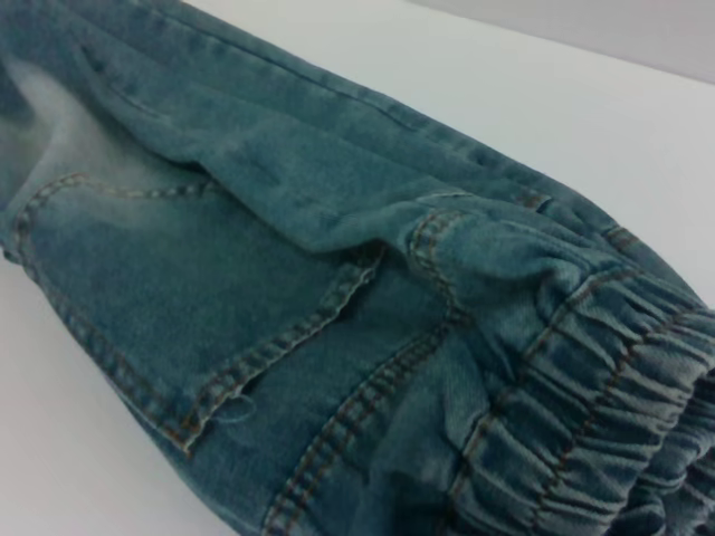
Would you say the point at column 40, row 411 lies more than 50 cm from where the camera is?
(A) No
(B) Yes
(A) No
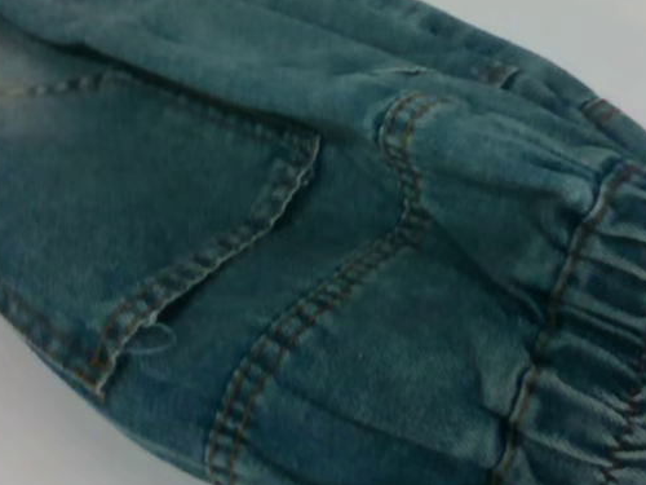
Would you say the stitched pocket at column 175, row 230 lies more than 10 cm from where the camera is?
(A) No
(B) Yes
(B) Yes
